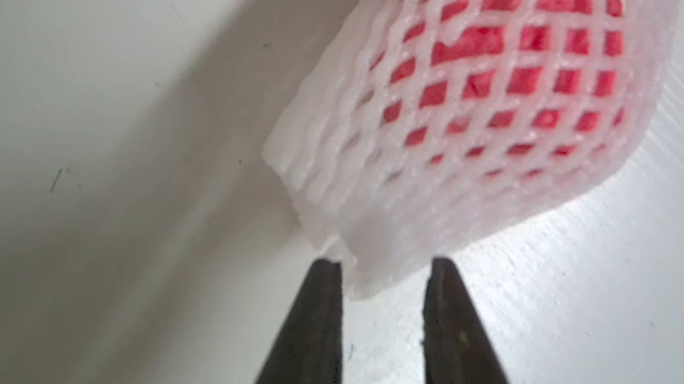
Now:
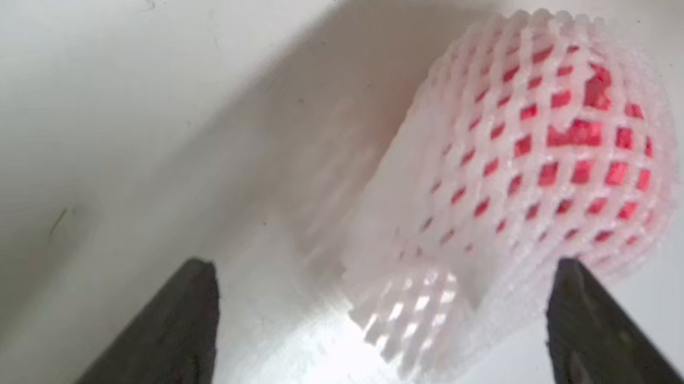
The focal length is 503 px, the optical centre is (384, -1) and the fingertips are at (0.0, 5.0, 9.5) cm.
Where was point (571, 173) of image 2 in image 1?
[463, 89]
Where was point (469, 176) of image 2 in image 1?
[343, 111]
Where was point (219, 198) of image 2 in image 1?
[197, 144]
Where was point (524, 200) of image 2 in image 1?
[404, 126]
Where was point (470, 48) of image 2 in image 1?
out of view
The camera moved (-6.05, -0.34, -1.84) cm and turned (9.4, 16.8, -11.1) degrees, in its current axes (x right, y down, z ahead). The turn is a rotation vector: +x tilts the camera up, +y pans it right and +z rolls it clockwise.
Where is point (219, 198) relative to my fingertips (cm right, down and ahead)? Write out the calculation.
In image 1: (197, 144)
Lens distortion: small
With the camera's turn undone = (197, 144) rotated by (-9.4, -16.8, 11.1) degrees = (-61, 210)
Parallax in x = -61 - 219 = -280 px
Pixels from centre = -61 - 384 = -445 px
Depth = (focal length * move right - pixels from centre * move ahead) / parallax = (503 * (-6.05) - (-445) * (-1.84)) / (-280) = (-3043.15 - 818.8) / (-280) = -3861.95 / (-280) = 13.8 cm
Right of the camera ≈ -4.5 cm
Down from the camera ≈ 5.1 cm
From the fingertips = (right, down, depth) - fingertips = (-4.5, 5.1, 13.8) - (0.0, 5.0, 9.5) = (-4.5, 0.1, 4.3) cm
Between the fingers? no
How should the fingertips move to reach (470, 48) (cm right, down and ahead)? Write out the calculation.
In image 1: out of view, so can't triangulate
Depth ≈ 14.8 cm
Right of the camera = (x - centre x) * depth / focal length = (470 - 384) * 14.8 / 503 = 2.5 cm
Down from the camera = (y - centre y) * depth / focal length = (48 - (-1)) * 14.8 / 503 = 1.4 cm
From the fingertips = (right, down, depth) - fingertips = (2.5, 1.4, 14.8) - (0.0, 5.0, 9.5) = (2.5, -3.6, 5.3) cm
Between the fingers? no
